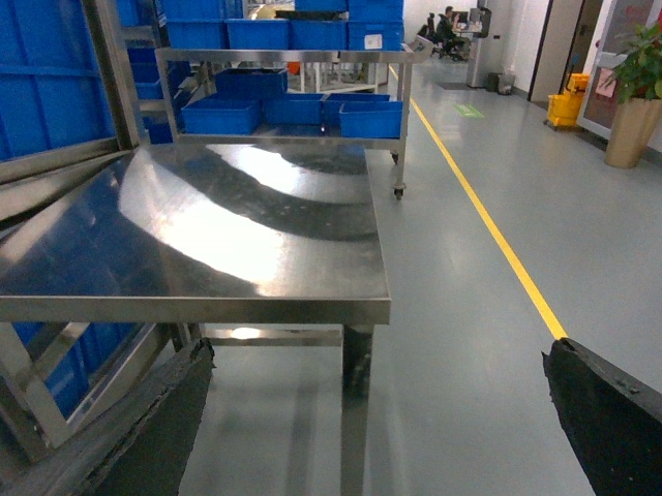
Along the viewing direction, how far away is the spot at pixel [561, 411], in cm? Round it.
9 centimetres

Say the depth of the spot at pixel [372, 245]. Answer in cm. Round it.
58 centimetres

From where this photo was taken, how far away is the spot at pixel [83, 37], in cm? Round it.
88 centimetres

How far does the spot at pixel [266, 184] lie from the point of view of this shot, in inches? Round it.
31 inches

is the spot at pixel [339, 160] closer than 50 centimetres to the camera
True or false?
false

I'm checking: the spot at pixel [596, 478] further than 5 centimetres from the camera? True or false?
true

